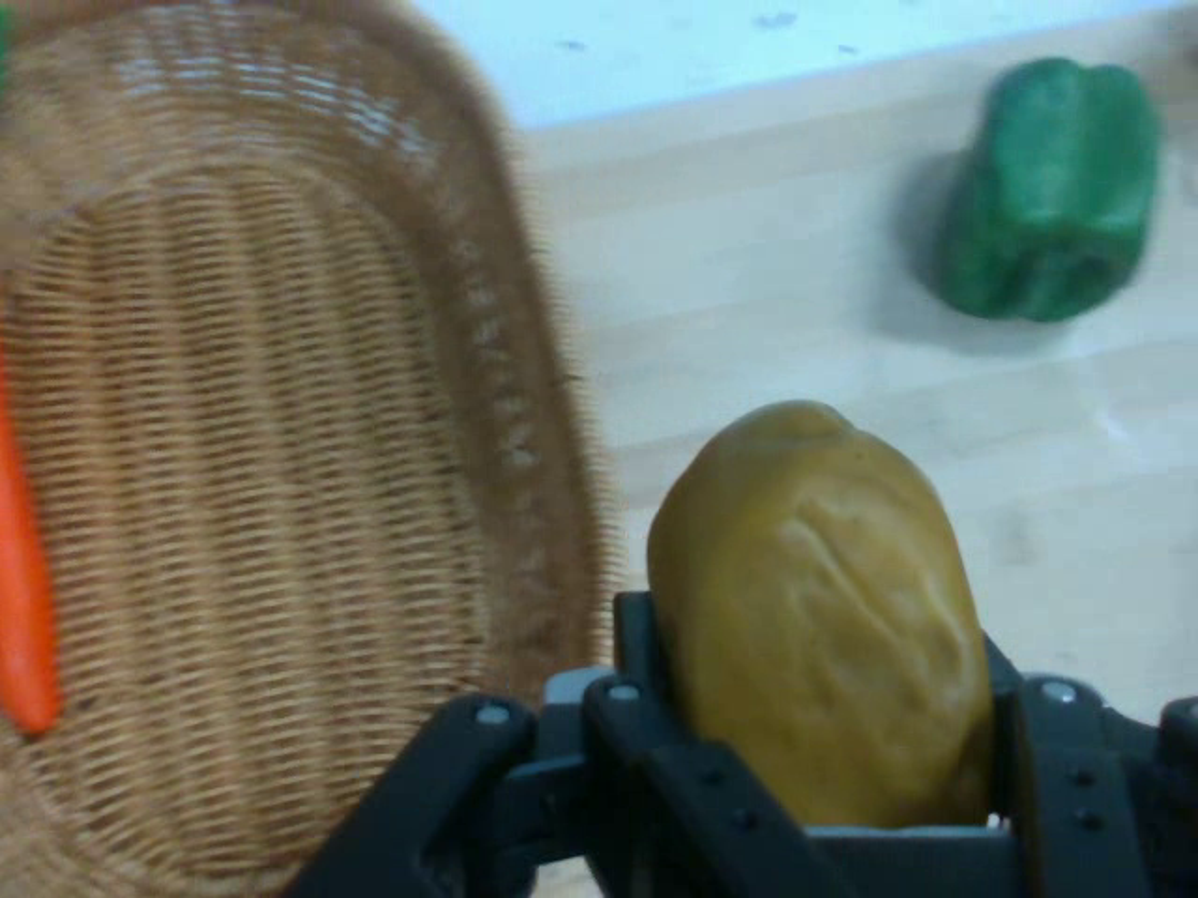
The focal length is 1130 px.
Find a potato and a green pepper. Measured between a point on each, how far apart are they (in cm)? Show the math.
Potato: at (824, 601), depth ≈ 13.9 cm
Green pepper: at (1049, 188), depth ≈ 37.7 cm
Offset across the image ≈ 16.0 cm
Depth offset = 37.7 - 13.9 = 23.8 cm
Total distance = sqrt(offset across the image^2 + depth offset^2) = sqrt(16.0^2 + 23.8^2) = 28.7 cm
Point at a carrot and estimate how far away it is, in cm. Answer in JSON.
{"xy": [25, 580], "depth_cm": 35.9}
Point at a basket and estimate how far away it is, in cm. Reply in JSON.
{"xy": [281, 468], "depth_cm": 39.4}
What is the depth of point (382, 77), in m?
0.40
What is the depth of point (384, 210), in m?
0.41
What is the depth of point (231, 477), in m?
0.39
